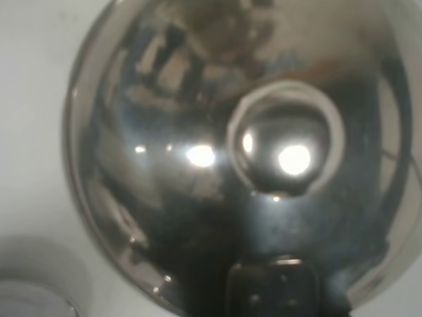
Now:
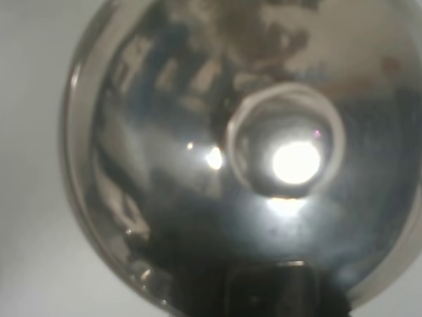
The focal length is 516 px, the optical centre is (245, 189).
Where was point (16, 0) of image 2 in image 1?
[74, 21]
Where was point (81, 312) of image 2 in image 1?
out of view
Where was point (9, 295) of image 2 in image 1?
[104, 306]
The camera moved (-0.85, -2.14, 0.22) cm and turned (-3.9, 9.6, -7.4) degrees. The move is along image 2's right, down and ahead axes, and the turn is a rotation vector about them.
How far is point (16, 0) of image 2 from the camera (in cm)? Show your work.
Match in image 1: (74, 21)
Lens distortion: small
With the camera's turn undone = (74, 21) rotated by (3.9, -9.6, 7.4) degrees = (-6, -61)
Parallax in y = -61 - 0 = -61 px
Pixels from centre = -61 - 189 = -250 px
Depth = (focal length × move down - pixels from centre × move ahead) / parallax = (516 × (-2.14) - (-250) × 0.22) / (-61) = (-1104.24 - (-55)) / (-61) = -1049.24 / (-61) = 17.2 cm
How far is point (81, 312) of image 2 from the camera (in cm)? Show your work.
Match in image 1: out of view, so can't triangulate
Estimated depth ≈ 30.1 cm
